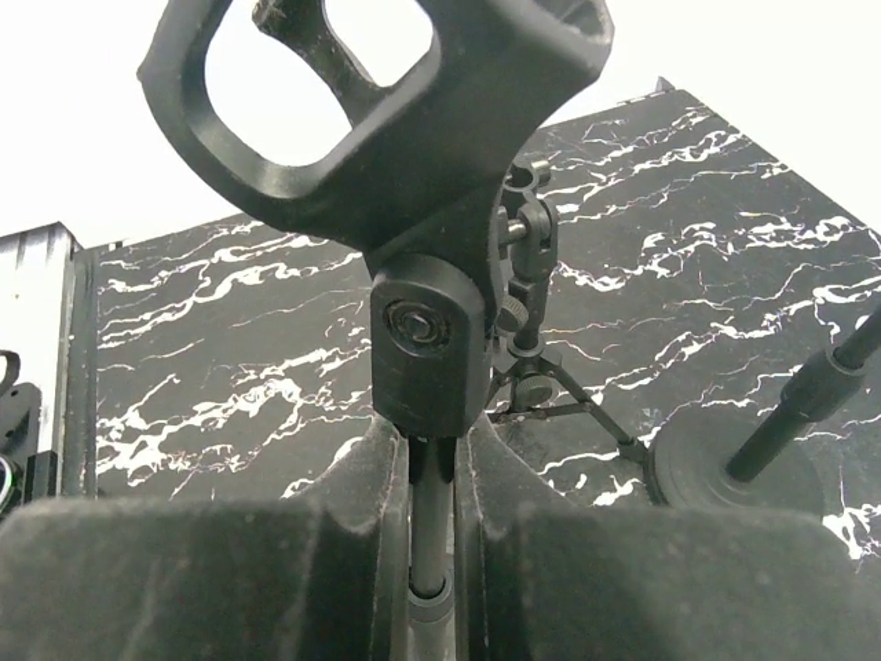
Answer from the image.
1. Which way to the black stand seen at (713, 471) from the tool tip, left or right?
Right
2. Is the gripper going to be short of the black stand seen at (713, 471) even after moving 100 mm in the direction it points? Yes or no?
No
